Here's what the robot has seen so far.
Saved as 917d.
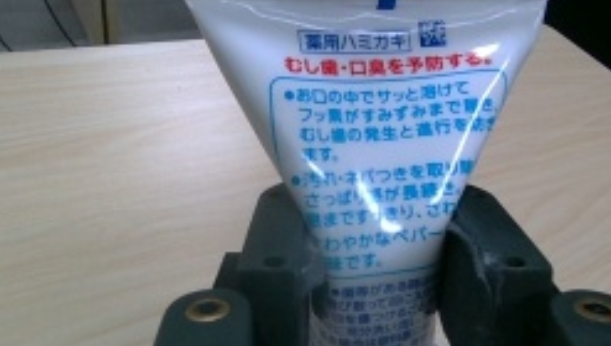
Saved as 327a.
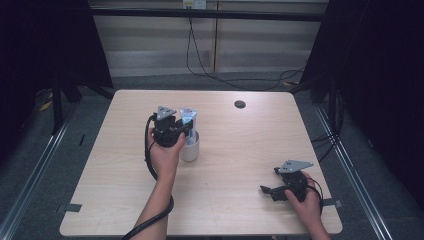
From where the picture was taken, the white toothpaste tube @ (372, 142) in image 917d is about 3.2 inches away.
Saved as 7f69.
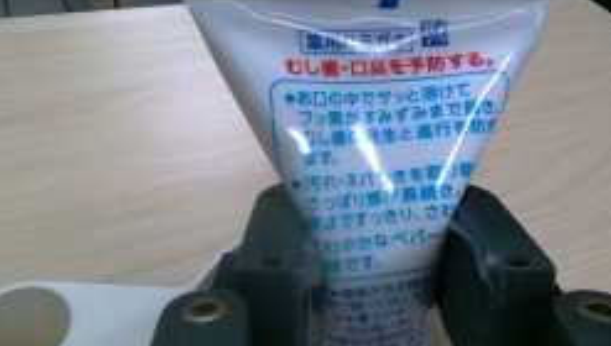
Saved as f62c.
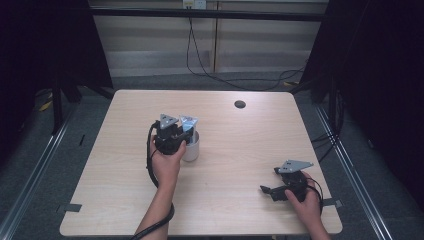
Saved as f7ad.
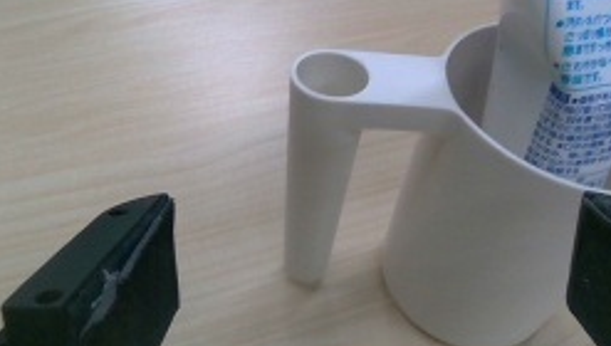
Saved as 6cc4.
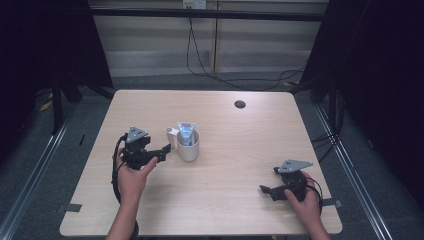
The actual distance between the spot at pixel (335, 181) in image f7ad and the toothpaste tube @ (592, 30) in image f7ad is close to 3.1 inches.
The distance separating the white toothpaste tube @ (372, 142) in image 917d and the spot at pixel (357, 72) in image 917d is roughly 0.4 inches.
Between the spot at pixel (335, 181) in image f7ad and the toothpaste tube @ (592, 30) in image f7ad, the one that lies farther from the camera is the spot at pixel (335, 181) in image f7ad.
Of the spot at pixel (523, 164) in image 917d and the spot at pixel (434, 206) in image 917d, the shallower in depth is the spot at pixel (434, 206) in image 917d.
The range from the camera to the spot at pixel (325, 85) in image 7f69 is 3.2 inches.
